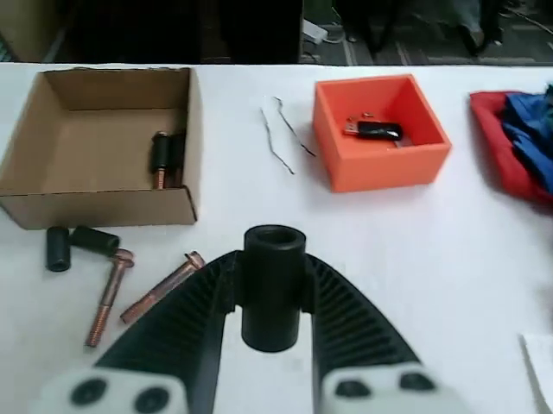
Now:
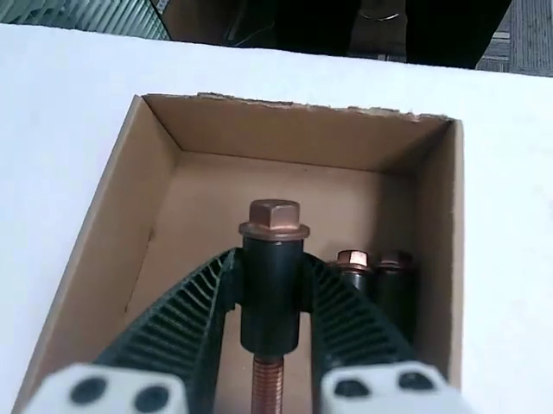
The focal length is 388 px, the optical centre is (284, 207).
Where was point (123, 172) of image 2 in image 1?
[35, 106]
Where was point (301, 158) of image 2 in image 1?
[135, 105]
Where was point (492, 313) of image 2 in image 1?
[230, 154]
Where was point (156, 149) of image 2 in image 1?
[51, 103]
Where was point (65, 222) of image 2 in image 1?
out of view
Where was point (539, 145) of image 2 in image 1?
[253, 92]
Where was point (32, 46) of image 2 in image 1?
out of view
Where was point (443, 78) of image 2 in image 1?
[210, 70]
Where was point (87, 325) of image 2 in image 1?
[21, 173]
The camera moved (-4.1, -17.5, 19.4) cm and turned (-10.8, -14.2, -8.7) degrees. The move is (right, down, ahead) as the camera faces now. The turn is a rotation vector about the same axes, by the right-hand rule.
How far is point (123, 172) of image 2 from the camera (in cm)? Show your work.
Match in image 1: (35, 106)
Lens distortion: small
Without the rotation = (35, 106) rotated by (10.8, 14.2, 8.7) degrees = (163, 11)
Parallax in y = 11 - 172 = -161 px
Pixels from centre = 11 - 207 = -196 px
Depth = (focal length * move down - pixels from centre * move ahead) / parallax = (388 * (-17.5) - (-196) * 19.4) / (-161) = (-6790 - (-3802.4)) / (-161) = -2987.6 / (-161) = 18.6 cm
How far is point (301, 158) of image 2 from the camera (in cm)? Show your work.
Match in image 1: (135, 105)
Lens distortion: small
Without the rotation = (135, 105) rotated by (10.8, 14.2, 8.7) degrees = (253, 15)
Parallax in y = 15 - 158 = -143 px
Pixels from centre = 15 - 207 = -192 px
Depth = (focal length * move down - pixels from centre * move ahead) / parallax = (388 * (-17.5) - (-192) * 19.4) / (-143) = (-6790 - (-3724.8)) / (-143) = -3065.2 / (-143) = 21.4 cm
